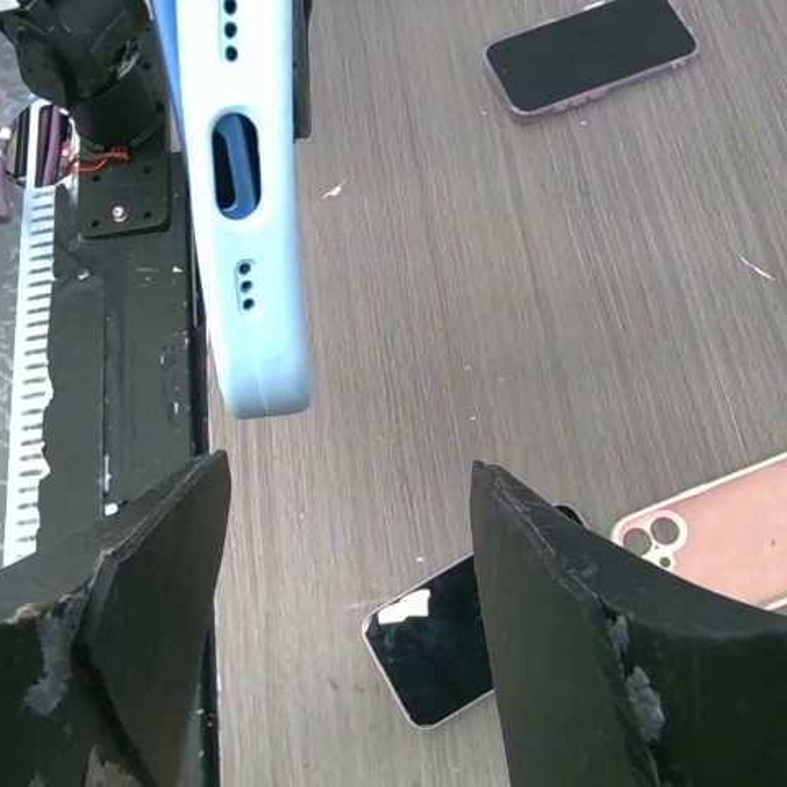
Find the depth of the cased phone seen at x=232, y=33. Answer: Close to 0.076 m.
How much lateral travel brings the tool tip in line with the cased phone seen at x=232, y=33? Answer: Roughly 0.011 m left.
